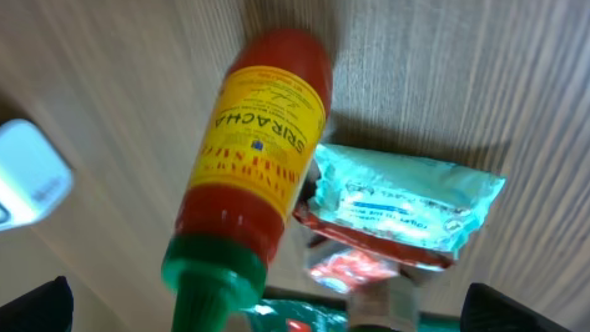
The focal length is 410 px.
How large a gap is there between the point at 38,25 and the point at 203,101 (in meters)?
0.127

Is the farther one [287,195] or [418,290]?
[418,290]

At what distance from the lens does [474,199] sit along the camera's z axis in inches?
10.61

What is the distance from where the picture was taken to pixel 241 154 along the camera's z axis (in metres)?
0.171

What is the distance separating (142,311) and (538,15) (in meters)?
0.673

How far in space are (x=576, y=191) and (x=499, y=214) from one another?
0.168 ft

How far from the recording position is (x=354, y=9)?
0.721ft

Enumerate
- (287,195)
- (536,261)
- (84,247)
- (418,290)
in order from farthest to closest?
(84,247) > (418,290) > (536,261) > (287,195)

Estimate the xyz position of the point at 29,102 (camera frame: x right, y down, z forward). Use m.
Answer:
(-0.230, -0.054, 0.331)

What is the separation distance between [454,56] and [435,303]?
11.72 inches

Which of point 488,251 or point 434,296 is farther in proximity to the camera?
point 434,296

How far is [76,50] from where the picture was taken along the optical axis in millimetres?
278

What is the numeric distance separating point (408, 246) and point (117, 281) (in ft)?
1.475

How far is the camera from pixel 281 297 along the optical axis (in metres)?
0.507

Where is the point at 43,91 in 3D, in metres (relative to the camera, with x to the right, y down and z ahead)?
(-0.208, -0.061, 0.317)

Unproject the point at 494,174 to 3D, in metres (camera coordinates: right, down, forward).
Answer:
(0.137, 0.005, 0.288)

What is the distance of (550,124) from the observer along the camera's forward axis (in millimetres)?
251

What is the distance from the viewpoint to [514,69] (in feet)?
0.752

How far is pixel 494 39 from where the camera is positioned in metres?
0.219

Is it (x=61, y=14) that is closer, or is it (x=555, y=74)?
(x=555, y=74)

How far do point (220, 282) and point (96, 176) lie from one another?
0.996 feet

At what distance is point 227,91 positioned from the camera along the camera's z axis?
19.7 cm

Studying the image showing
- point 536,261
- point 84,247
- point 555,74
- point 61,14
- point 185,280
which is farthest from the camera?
point 84,247
